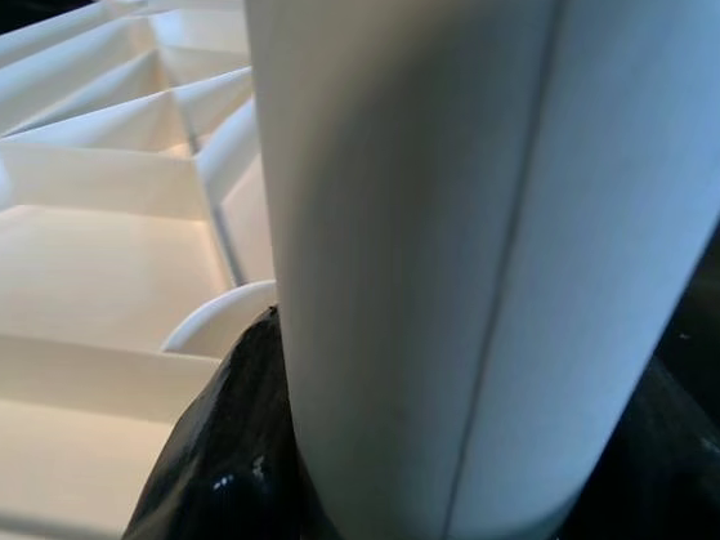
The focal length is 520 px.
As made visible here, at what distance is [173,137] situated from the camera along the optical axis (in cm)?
24.0

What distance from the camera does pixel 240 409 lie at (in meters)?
0.061

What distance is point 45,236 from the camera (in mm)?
193

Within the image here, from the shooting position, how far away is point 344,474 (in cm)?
5.6

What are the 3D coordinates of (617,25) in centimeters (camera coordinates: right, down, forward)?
(2.0, -1.9, 3.8)

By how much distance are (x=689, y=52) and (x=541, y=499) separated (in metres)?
0.045

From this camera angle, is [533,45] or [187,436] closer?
[533,45]

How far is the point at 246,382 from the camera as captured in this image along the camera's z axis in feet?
0.210

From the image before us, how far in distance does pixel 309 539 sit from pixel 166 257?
0.440 feet

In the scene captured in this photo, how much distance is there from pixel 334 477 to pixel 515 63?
0.045 meters

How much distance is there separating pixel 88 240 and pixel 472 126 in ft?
0.600

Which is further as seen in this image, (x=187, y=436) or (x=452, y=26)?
(x=187, y=436)

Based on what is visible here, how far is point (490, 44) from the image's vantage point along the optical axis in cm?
3.9

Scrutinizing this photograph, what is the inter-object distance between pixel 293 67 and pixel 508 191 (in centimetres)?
2.3

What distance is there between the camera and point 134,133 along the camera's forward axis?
0.239m

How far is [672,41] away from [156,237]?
179 millimetres

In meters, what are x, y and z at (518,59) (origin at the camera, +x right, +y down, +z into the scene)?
(0.012, -0.016, 0.040)

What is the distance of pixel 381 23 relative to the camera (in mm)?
41

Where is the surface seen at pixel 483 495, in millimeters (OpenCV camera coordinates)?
(13, 23, 52)

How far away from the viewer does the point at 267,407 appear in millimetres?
61
